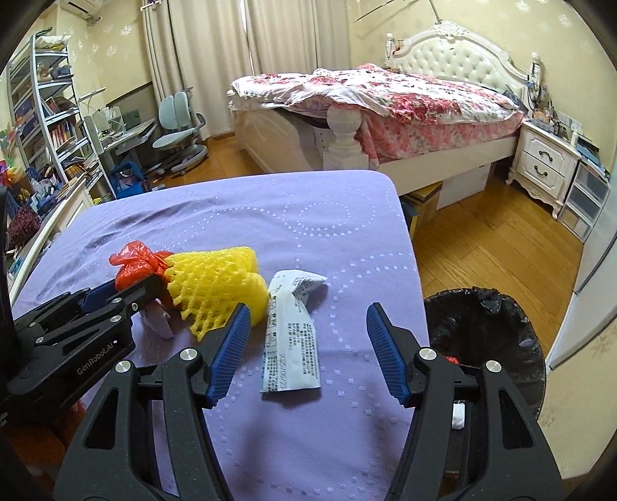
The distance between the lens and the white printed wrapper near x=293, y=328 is 0.140 meters.
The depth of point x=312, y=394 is 0.126 meters.
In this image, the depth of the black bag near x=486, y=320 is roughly 0.271 meters.
